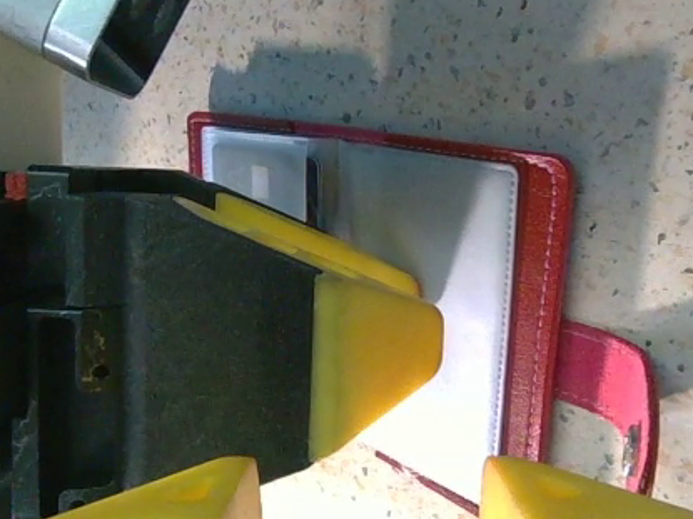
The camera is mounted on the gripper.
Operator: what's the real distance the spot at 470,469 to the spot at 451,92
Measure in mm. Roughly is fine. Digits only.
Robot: 104
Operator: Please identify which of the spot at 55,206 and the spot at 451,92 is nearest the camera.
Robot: spot at 55,206
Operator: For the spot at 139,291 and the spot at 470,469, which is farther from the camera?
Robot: spot at 470,469
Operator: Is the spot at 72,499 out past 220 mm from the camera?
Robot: no
